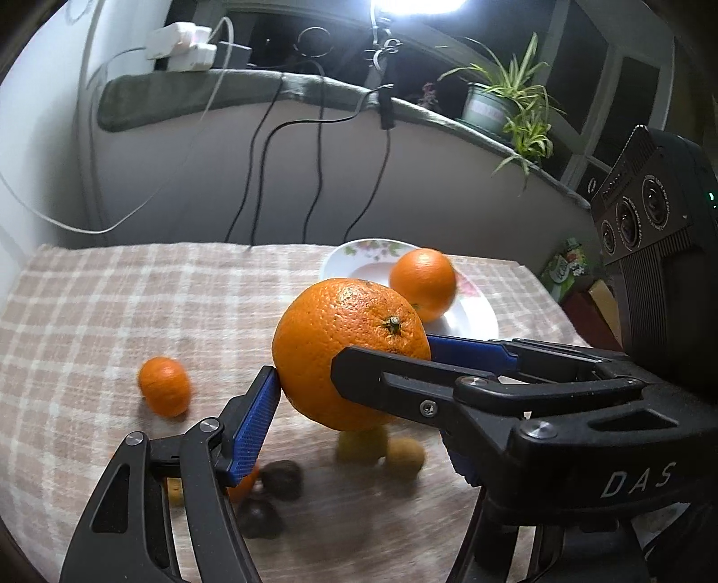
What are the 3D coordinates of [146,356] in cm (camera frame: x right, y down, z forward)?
(-15.6, 4.3, 16.1)

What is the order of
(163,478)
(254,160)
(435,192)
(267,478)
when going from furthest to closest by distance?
(435,192), (254,160), (267,478), (163,478)

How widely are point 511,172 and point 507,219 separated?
0.413ft

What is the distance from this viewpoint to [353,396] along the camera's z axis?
0.286 feet

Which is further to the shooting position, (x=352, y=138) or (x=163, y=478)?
(x=352, y=138)

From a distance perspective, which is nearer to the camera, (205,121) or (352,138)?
(205,121)

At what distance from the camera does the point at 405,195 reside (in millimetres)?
463

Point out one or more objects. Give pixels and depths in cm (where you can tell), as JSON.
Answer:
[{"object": "potted plant", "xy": [516, 103]}, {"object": "checked cloth", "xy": [90, 314]}, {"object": "small mandarin", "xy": [164, 386], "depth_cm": 12.7}]

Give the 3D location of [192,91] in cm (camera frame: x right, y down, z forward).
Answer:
(-21.8, -27.9, 24.5)

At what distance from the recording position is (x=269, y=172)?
0.374m

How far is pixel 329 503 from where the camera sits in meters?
0.130

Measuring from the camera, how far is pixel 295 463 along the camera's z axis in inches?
5.29

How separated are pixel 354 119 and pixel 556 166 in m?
1.794

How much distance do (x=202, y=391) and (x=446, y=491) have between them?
0.593 ft

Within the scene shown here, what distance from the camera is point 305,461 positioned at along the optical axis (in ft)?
0.484

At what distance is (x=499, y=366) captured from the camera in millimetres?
123

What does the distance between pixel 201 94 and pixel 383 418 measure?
416mm

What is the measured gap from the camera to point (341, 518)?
0.124 meters
